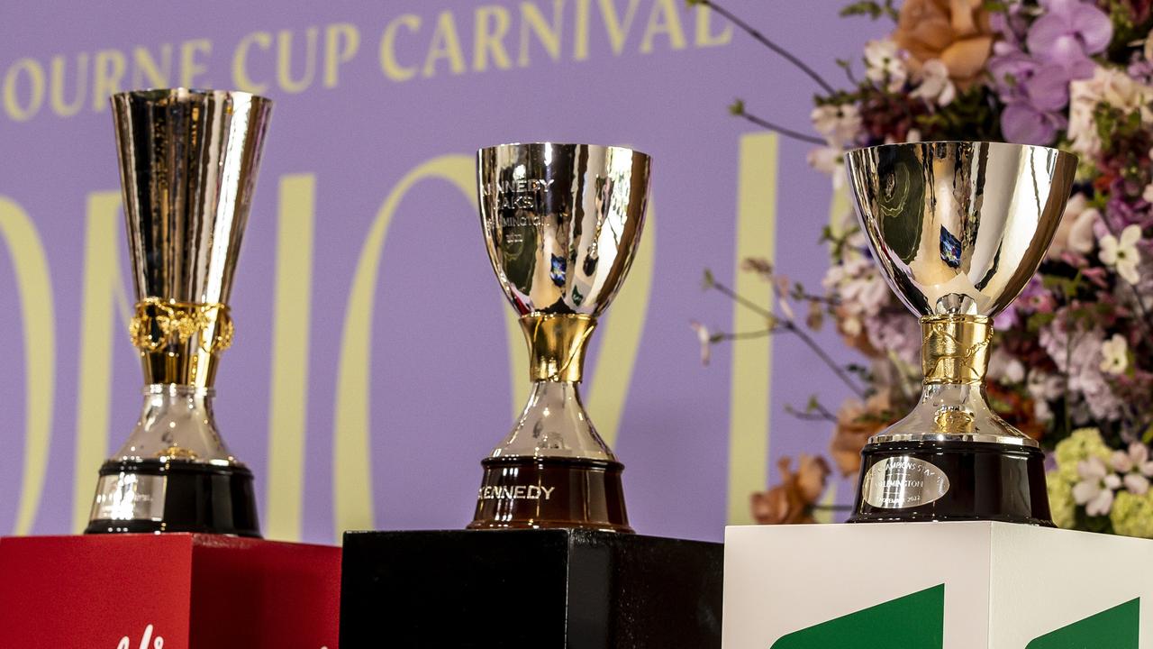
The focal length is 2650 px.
Input: length the trophy rim at (960, 142) please
Tell me briefly.
Output: 0.19 m end to end.
Input: Tell which is farther away: the gold-trimmed trophy at (182, 306) or the black pedestal at (527, 591). Tell me briefly.
Output: The gold-trimmed trophy, I'd say.
Input: Let me know the length of the oval nameplate on trophy at (903, 483). Answer in a sentence.
Output: It measures roughly 0.07 m.
